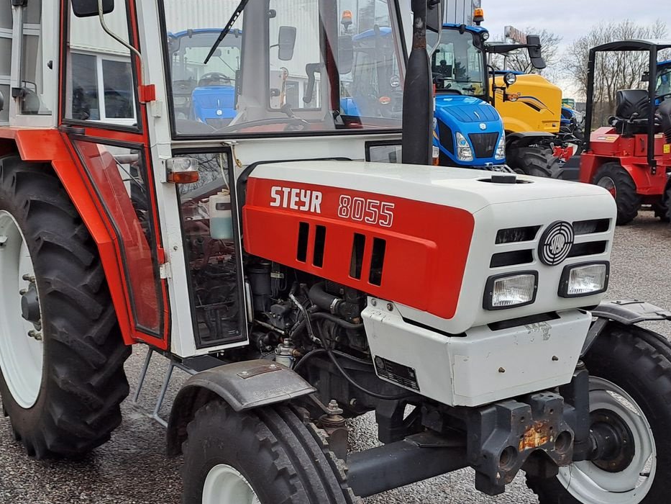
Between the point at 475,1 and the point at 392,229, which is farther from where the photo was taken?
the point at 475,1

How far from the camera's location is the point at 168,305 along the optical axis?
2702 mm

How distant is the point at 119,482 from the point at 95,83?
5.16 ft

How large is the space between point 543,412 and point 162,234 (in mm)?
1316

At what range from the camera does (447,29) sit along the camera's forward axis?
34.5ft

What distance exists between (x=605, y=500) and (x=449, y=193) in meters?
1.34

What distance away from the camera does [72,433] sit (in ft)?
9.92

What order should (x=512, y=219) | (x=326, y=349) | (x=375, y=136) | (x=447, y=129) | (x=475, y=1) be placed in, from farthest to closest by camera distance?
1. (x=475, y=1)
2. (x=447, y=129)
3. (x=375, y=136)
4. (x=326, y=349)
5. (x=512, y=219)

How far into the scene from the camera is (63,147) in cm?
313

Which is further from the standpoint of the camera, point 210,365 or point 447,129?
point 447,129

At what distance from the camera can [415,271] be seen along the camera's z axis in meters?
2.08

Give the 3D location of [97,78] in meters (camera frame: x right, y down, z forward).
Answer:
(-0.89, -0.65, 2.96)

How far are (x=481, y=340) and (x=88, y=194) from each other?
1700mm

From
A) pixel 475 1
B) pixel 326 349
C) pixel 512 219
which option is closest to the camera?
pixel 512 219

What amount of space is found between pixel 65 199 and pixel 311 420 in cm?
158

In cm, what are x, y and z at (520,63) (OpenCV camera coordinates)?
(600, -616, 2692)

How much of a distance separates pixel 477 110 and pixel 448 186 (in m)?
7.59

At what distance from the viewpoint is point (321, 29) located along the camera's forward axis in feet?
9.75

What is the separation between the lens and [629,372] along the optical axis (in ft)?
8.60

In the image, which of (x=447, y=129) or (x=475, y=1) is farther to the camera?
(x=475, y=1)

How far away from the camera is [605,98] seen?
23558 millimetres

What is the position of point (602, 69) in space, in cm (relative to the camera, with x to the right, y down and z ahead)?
(514, -352, 1604)

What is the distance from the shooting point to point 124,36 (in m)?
2.62
